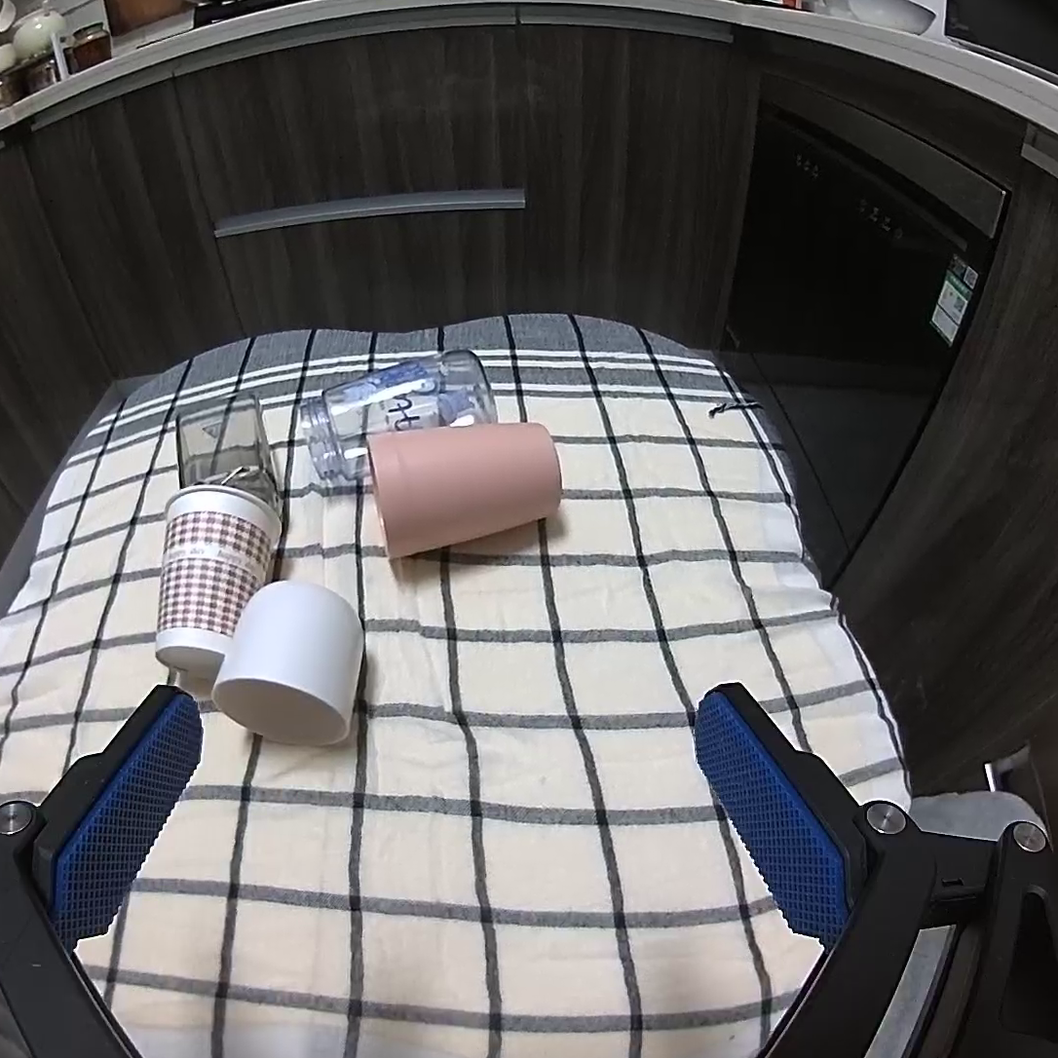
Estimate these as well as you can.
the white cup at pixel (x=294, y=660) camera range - 26.0 cm
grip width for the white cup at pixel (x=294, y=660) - 6.3 cm
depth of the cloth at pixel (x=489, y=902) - 23.4 cm
